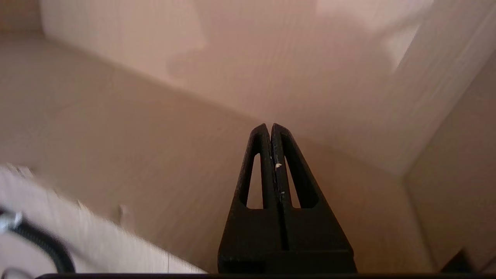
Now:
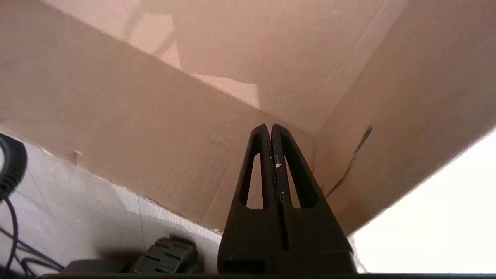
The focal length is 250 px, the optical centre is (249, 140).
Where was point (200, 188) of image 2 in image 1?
out of view
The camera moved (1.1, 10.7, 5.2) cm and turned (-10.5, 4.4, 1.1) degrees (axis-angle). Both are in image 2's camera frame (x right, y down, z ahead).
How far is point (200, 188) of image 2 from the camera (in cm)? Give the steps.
Match in image 1: out of view, so can't triangulate
Estimated depth ≈ 14.8 cm
